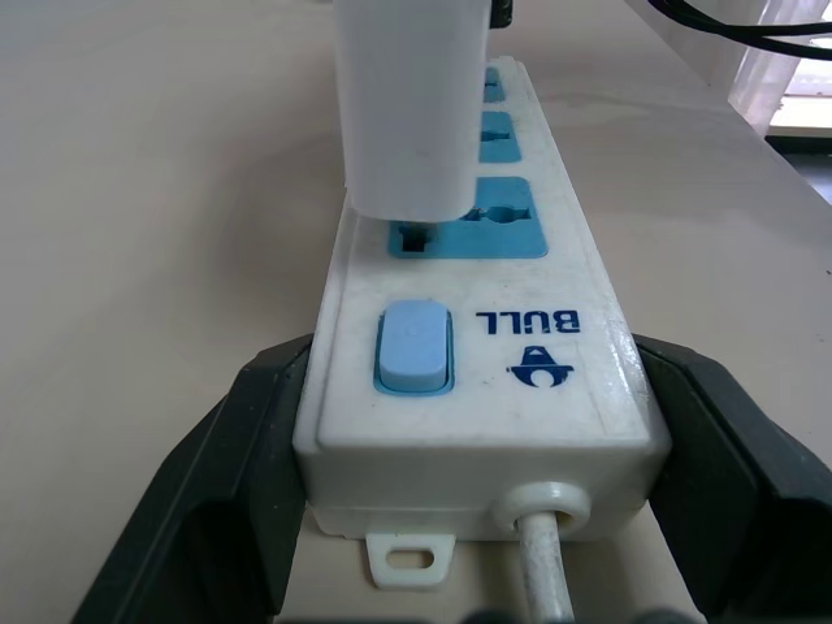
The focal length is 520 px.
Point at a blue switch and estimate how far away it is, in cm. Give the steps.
Pixel: (414, 346)
Endpoints: (376, 347), (453, 347)
Span in the image = 453 - 376 = 77 px
Physical span ≈ 1.3 cm
Depth = focal length · physical span / span in the image = 520 · 1.3 / 77 = 8.8 cm
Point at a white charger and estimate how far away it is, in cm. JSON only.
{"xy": [410, 105], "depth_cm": 6.7}
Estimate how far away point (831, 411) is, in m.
0.12
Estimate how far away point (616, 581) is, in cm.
8.8
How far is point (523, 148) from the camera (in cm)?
13.9
